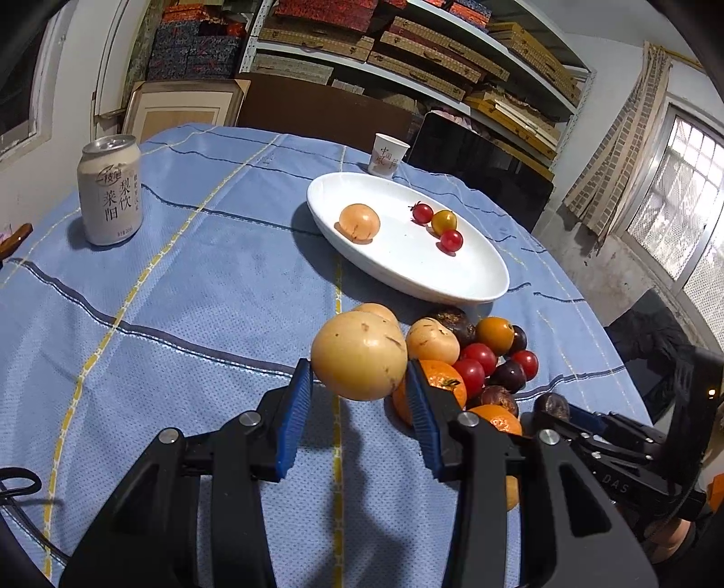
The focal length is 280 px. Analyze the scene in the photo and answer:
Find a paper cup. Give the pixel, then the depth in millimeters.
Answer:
(389,155), 487 millimeters

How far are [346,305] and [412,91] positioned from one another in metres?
1.458

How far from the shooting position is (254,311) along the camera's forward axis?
0.187 meters

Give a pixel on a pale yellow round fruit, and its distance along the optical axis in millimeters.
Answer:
(359,355), 103 millimeters

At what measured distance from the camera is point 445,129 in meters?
1.138

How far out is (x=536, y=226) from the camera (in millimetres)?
1601

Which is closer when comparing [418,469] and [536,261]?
[418,469]

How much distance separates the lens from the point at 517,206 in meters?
1.461

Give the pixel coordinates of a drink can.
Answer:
(110, 190)

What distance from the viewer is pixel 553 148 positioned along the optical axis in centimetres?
124.7

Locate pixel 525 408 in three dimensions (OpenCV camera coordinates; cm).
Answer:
(14.9, 9.8, 20.1)

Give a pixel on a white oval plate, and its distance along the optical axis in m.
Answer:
[453, 283], 0.292 m

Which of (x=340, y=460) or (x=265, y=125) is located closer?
(x=340, y=460)

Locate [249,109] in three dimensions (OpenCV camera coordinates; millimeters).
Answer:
(-510, -885, 1013)

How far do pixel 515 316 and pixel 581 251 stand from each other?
4.972 ft

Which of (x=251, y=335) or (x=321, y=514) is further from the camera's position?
(x=251, y=335)

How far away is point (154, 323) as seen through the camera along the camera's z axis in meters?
0.147

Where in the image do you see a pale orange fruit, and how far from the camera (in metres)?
(360,220), 0.270 metres

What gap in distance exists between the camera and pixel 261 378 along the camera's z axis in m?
0.153

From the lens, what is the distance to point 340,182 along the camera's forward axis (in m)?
0.340

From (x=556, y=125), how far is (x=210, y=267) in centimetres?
225.5

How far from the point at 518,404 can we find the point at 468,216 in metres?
0.444

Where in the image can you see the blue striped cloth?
(181, 317)
